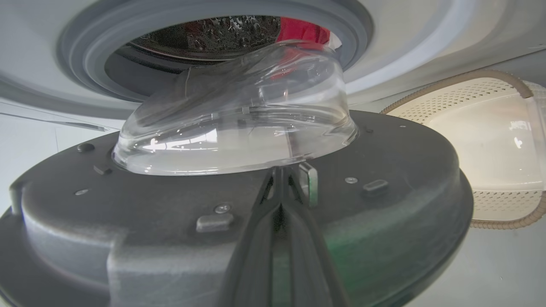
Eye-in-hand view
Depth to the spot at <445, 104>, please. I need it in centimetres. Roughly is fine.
It's roughly 35 centimetres from the lens.
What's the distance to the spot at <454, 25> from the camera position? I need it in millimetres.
Its depth is about 163 millimetres.
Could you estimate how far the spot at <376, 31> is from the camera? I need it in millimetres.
Roughly 183 millimetres from the viewpoint.
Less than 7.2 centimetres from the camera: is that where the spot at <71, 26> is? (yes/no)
no
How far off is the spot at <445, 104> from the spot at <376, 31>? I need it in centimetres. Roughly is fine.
About 27 centimetres apart.
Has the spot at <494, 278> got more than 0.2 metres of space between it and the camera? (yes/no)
yes
